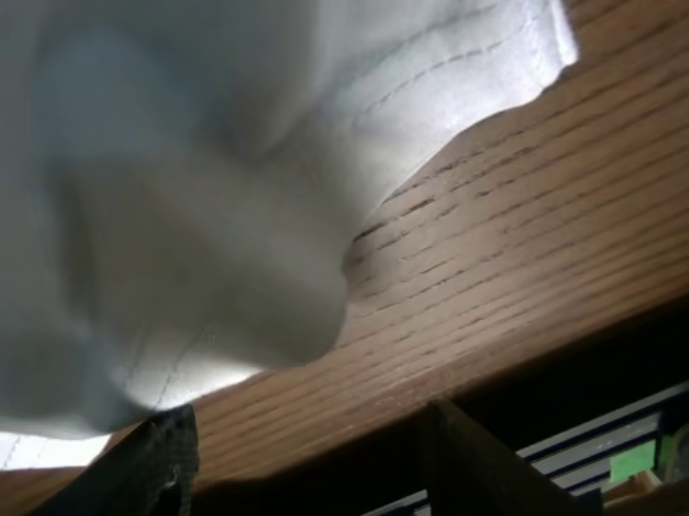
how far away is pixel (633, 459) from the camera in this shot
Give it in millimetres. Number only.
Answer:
161
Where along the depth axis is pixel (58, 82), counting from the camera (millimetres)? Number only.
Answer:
61
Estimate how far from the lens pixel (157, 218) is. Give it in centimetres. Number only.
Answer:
7.7
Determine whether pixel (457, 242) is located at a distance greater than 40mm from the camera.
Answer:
Yes
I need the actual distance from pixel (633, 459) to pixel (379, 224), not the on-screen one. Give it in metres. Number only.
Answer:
0.133
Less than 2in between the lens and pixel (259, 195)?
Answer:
No
